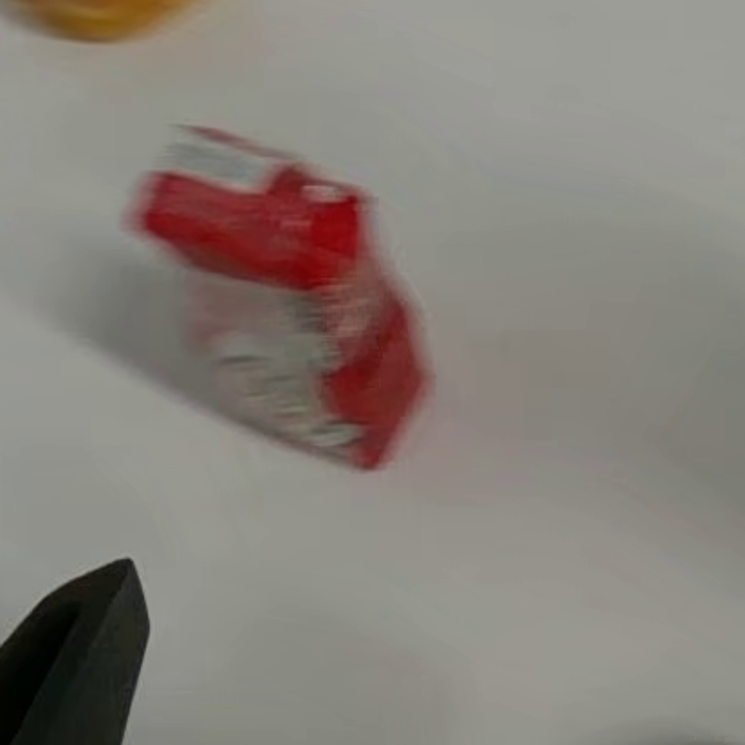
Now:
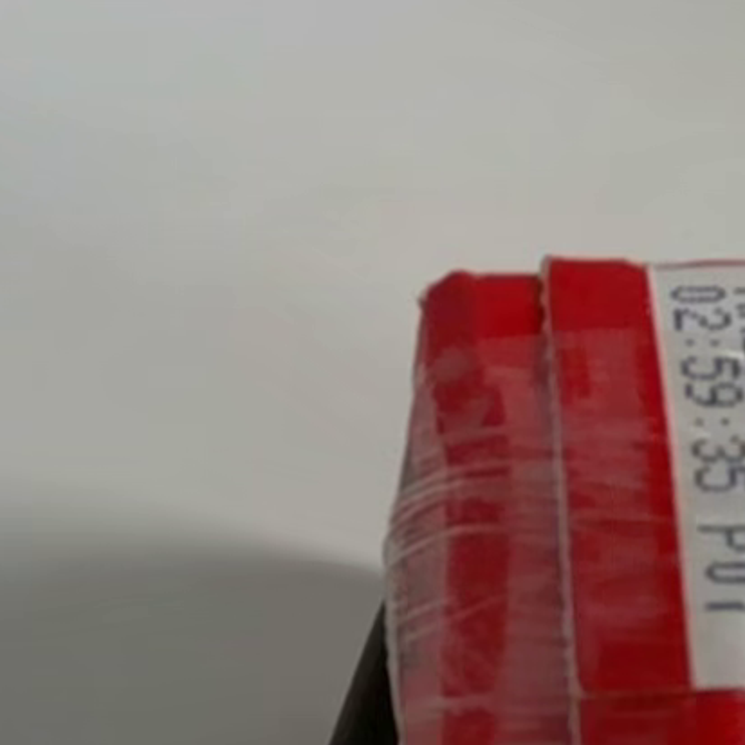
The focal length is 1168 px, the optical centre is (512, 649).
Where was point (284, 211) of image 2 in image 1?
[254, 640]
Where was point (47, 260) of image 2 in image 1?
hidden
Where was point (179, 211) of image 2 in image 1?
[194, 632]
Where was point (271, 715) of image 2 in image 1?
out of view
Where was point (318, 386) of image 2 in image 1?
out of view
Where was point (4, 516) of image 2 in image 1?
out of view
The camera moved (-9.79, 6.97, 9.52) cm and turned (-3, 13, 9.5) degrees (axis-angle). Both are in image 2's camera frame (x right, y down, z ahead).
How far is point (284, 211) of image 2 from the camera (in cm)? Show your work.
Match in image 1: (254, 640)
Lens distortion: small
With the camera's turn undone = (254, 640) rotated by (3, -13, -9.5) degrees = (-46, 645)
Shift in y = 645 − 211 = 434 px
Pixels from centre = 645 − 649 = -4 px
Depth = (focal length × move down − pixels from centre × move ahead) / shift = (1168 × 6.97 − (-4) × 9.52) / 434 = (8140.96 − (-38.08)) / 434 = 8179.04 / 434 = 18.8 cm
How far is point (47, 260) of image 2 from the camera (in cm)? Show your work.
Match in image 1: hidden, so can't triangulate
Estimated depth ≈ 18.2 cm
